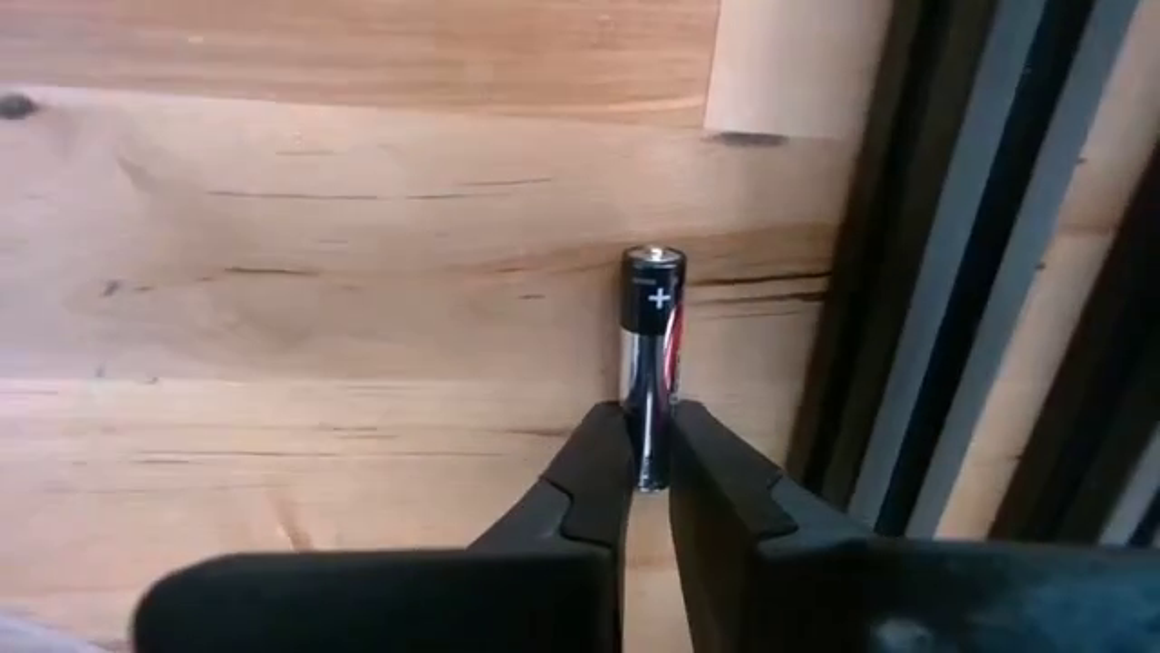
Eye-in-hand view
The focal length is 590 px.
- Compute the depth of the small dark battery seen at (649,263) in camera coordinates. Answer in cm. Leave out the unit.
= 9.1
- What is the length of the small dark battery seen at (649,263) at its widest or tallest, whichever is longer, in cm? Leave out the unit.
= 4.2
